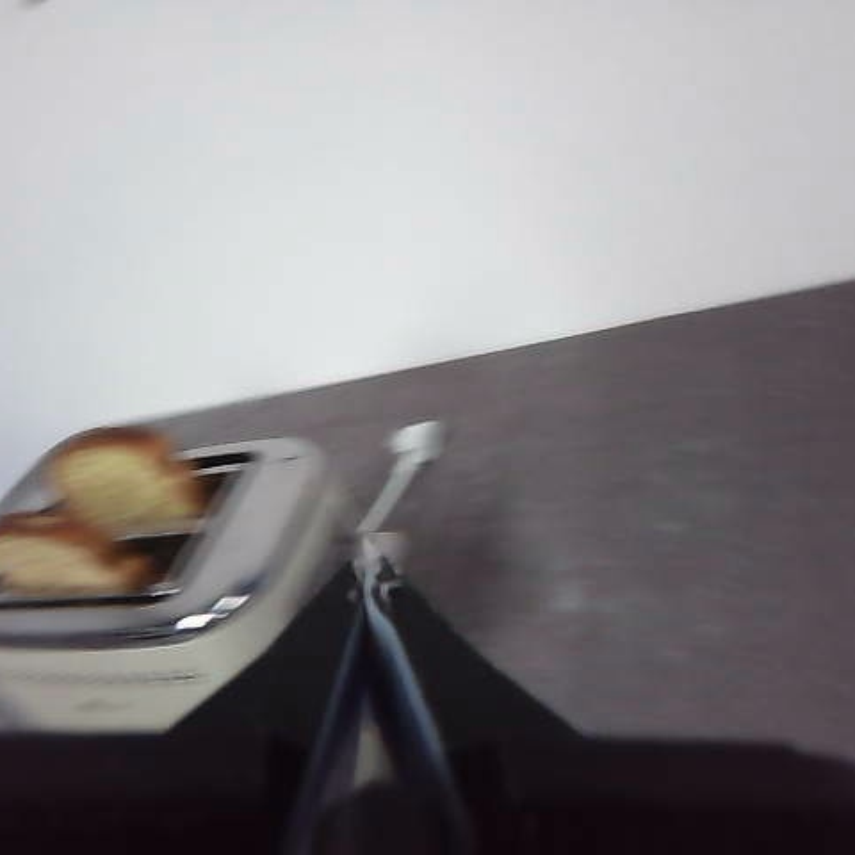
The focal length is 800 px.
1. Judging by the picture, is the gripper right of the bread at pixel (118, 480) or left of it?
right
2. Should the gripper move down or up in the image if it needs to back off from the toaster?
up
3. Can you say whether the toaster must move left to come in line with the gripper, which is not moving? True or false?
false
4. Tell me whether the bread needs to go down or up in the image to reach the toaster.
down
